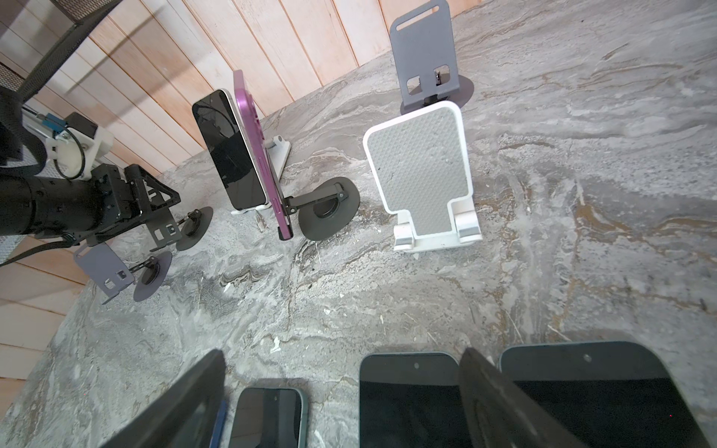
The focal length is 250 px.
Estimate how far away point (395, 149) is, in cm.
17.8
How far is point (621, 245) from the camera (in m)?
0.159
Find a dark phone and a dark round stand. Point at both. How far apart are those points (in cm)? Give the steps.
Dark phone: at (213, 111), depth ≈ 32.5 cm
Dark round stand: at (327, 217), depth ≈ 29.7 cm
Gap across the image ≈ 19.7 cm
Depth gap = 32.5 - 29.7 = 2.8 cm
Total distance = sqrt(gap across the image^2 + depth gap^2) = sqrt(19.7^2 + 2.8^2) = 19.9 cm
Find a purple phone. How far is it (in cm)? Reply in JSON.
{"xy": [245, 101], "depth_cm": 17.8}
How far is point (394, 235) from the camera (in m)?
0.220
